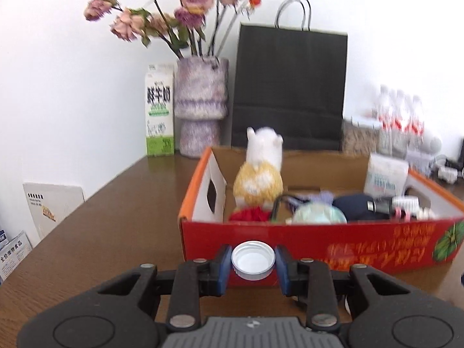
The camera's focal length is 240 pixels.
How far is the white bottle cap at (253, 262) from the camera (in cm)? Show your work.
True size: about 2.4 cm
Edges: (253, 240), (253, 281)
Size in the image = 281 - 240 = 41 px
Distance from the camera = focal length * true size / size in the image = 240 * 2.4 / 41 = 14.0 cm
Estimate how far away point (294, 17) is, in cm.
50.8
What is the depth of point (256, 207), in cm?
24.9
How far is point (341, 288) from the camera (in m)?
0.095
